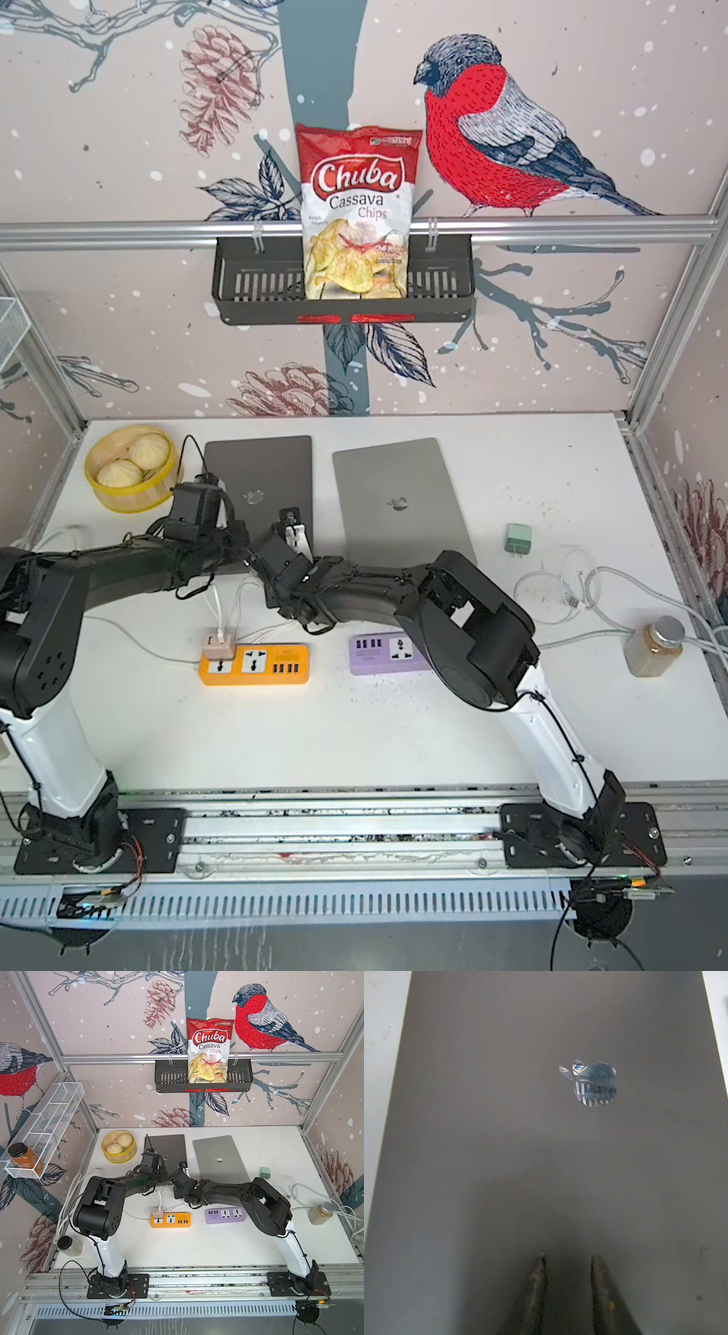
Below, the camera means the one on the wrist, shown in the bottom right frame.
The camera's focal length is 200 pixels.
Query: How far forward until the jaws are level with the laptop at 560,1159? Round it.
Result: The laptop at 560,1159 is 0.03 m ahead.
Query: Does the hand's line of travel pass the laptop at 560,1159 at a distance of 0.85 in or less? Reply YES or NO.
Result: NO.
